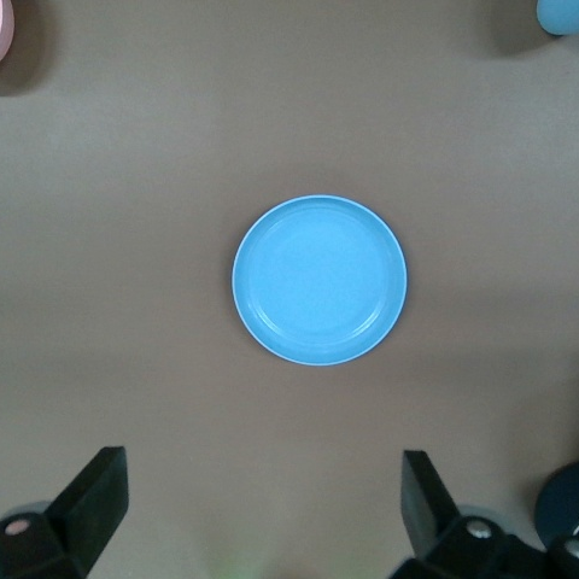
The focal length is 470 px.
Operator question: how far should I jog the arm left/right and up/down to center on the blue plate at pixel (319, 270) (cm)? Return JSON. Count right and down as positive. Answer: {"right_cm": 3.7, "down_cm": -3.9}
